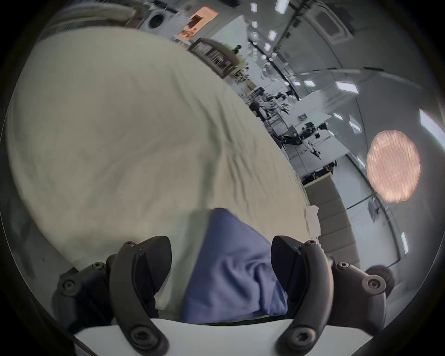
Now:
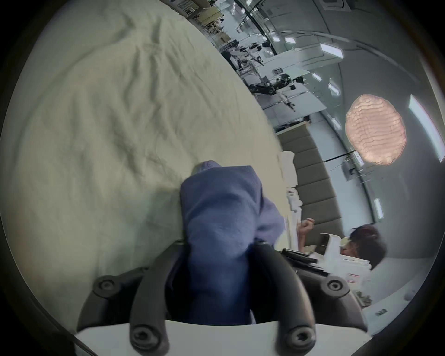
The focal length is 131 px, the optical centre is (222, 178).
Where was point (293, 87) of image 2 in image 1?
[318, 136]
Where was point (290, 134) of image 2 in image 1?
[316, 186]
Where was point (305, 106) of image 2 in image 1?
[330, 153]
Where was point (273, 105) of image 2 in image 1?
[300, 154]
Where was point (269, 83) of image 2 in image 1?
[296, 133]
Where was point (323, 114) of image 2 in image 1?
[348, 155]
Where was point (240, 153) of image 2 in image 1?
[280, 221]
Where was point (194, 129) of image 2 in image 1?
[261, 215]
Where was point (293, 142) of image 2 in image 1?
[319, 194]
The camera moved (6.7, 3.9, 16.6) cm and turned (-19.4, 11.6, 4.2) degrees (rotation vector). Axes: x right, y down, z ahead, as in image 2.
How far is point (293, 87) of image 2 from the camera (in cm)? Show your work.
Match in image 1: (318, 136)
Lens distortion: too large to triangulate
Depth ≈ 195.3 cm
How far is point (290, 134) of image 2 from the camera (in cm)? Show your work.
Match in image 1: (316, 186)
Lens distortion: too large to triangulate
Depth ≈ 121.4 cm
